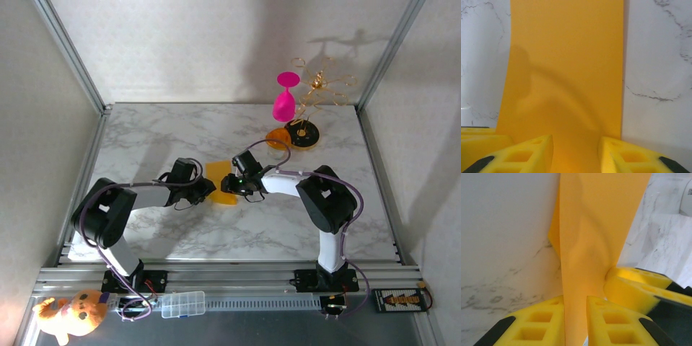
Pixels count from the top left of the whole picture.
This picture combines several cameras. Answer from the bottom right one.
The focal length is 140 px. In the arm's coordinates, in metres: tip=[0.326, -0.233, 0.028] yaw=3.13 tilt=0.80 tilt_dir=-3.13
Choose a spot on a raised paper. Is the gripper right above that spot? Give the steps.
Raised paper: at (587, 244)
Spot straight below the gripper: (562, 291)
Gap right in the picture: about 0.028 m
Gap up in the picture: about 0.029 m
Picture right, in the arm's axes = (cos(yaw), sin(yaw)) = (cos(3.13), sin(3.13)) = (-1.000, 0.012)
Picture up, in the arm's axes = (-sin(yaw), cos(yaw)) = (-0.012, -1.000)
Move = gap right * picture right + gap up * picture up = 0.028 * (-1.000, 0.012) + 0.029 * (-0.012, -1.000) = (-0.028, -0.029) m
Target = tip + move = (0.326, -0.233) + (-0.028, -0.029) = (0.298, -0.262) m
Length of the move = sqrt((-0.028)^2 + (-0.029)^2) = 0.040 m
Lined up (within 0.02 m)? 0.040 >= 0.02, so no
